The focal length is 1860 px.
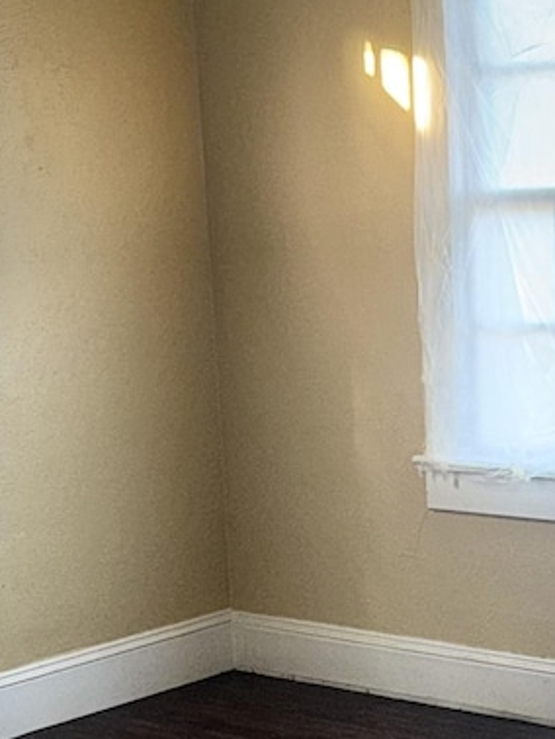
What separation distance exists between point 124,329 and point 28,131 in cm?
64

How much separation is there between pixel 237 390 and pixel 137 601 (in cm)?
71

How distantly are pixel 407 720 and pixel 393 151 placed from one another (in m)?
1.56

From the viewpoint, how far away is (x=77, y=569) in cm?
534

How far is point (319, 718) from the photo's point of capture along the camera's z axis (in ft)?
17.0

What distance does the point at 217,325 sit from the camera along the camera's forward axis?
5680mm

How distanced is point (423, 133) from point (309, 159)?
0.44 meters

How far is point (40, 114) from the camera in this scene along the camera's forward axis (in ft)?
17.1

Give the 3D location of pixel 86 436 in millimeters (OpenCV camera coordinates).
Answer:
(-549, 194, 5356)

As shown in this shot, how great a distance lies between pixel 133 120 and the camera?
547 centimetres

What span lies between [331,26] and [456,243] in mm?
743

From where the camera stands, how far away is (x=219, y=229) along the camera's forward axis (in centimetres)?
564

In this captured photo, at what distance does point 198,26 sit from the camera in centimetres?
561

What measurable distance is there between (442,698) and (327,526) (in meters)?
0.63

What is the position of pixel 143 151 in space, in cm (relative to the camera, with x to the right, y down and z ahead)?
(-39, -63, 549)

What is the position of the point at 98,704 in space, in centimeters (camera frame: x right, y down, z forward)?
(-53, 98, 539)

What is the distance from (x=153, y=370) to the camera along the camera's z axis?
217 inches

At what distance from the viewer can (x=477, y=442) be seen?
16.5ft
